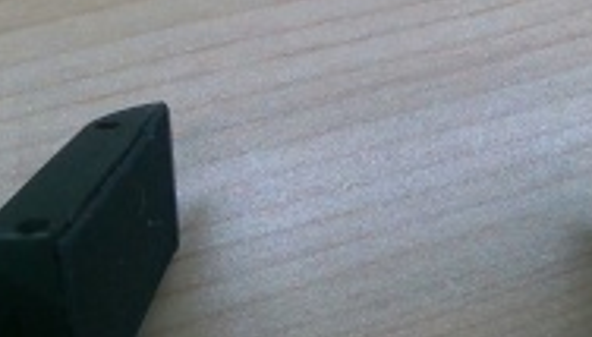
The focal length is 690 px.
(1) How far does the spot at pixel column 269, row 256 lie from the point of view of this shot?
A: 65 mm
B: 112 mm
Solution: B
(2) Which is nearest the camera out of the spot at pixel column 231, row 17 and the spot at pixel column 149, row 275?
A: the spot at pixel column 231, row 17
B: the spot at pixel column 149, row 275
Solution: B
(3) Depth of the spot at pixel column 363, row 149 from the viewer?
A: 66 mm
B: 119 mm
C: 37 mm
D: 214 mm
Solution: B
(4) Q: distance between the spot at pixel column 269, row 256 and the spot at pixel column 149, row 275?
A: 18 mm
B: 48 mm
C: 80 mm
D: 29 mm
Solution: D
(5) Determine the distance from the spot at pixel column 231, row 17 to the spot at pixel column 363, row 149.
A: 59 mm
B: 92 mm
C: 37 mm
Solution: C
